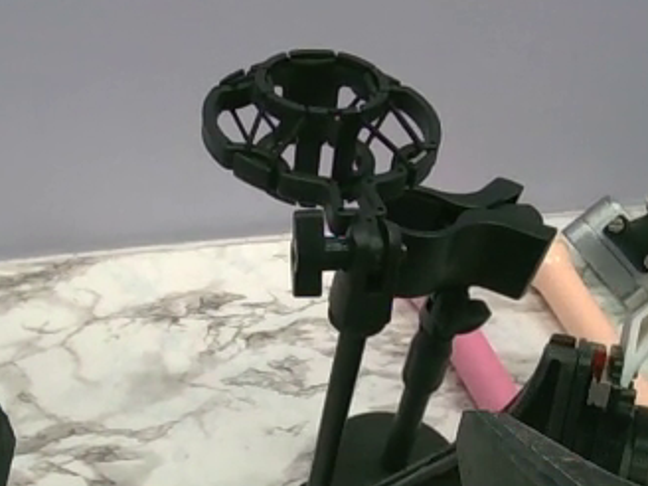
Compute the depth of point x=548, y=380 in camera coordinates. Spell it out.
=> Two hundred eighty-six millimetres
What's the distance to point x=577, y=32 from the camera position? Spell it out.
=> Seven hundred thirteen millimetres
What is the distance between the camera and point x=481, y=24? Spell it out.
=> Six hundred seventy-nine millimetres
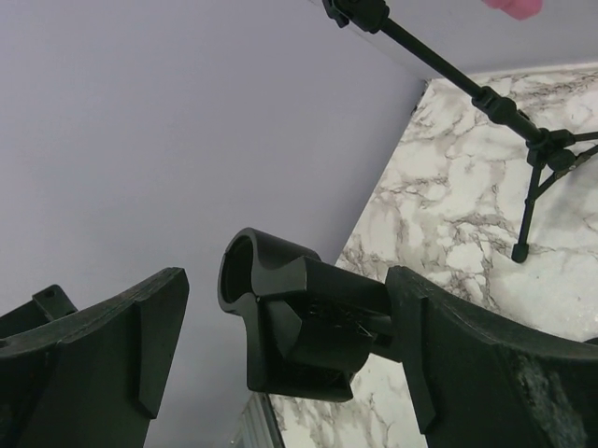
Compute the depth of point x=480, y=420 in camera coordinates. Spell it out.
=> Seventy-three millimetres
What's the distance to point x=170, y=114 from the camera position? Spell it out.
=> Five hundred ninety-six millimetres
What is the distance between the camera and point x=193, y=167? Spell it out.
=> Six hundred thirty-two millimetres
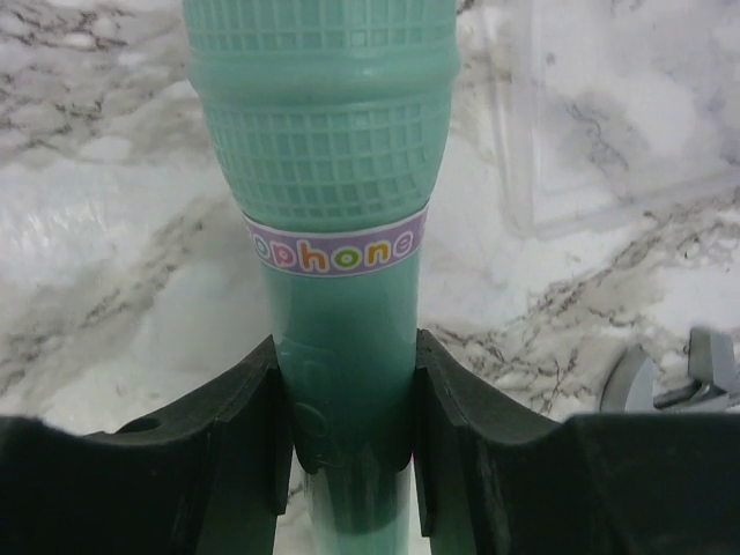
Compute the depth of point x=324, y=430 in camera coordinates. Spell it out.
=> One hundred millimetres
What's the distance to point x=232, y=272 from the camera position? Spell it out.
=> One hundred forty-nine millimetres
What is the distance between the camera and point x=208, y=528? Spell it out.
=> Sixty-five millimetres
